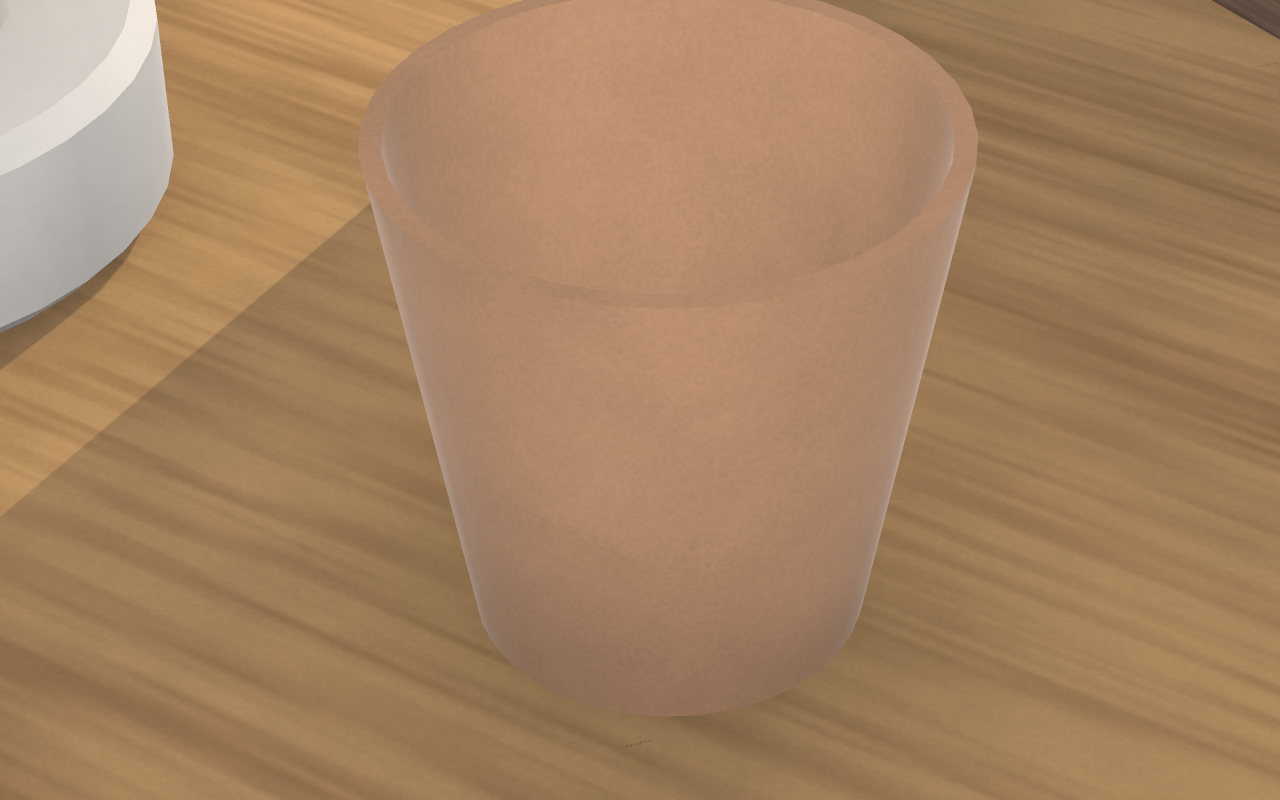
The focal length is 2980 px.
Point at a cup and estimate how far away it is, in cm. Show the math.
Pixel: (668, 421)
Endpoints: (412, 358), (925, 358)
Size in the image = 925 - 412 = 513 px
Actual size ≈ 6.7 cm
Distance from the camera = focal length × actual size / size in the image = 2980 × 6.7 / 513 = 38.9 cm
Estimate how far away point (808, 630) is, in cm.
40.6
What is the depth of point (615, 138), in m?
0.42
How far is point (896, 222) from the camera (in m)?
0.41
